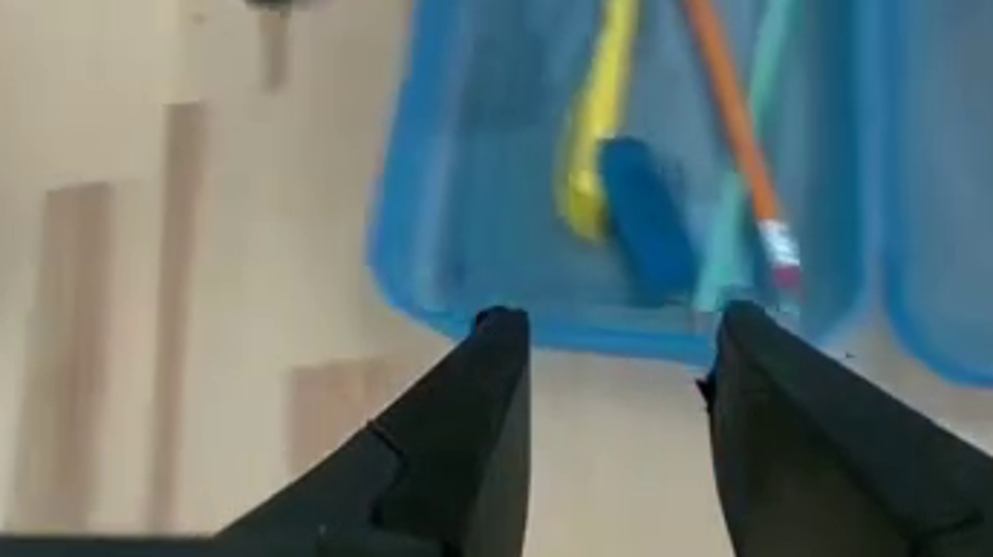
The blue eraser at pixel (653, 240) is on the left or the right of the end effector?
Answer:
right
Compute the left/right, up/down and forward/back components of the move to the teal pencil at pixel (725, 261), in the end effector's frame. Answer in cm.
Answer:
right 4.8 centimetres; down 6.5 centimetres; forward 16.5 centimetres
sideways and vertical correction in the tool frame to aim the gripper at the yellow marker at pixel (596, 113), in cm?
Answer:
right 0.9 centimetres; down 2.7 centimetres
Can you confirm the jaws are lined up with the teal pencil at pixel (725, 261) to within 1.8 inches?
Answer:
no
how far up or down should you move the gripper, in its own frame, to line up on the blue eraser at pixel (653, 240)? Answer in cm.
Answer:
down 5.9 centimetres
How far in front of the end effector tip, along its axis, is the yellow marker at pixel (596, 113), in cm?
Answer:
roughly 19.6 centimetres
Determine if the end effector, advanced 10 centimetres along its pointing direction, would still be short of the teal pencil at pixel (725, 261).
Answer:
yes
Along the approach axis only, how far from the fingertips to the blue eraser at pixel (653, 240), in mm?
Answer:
roughly 167 millimetres
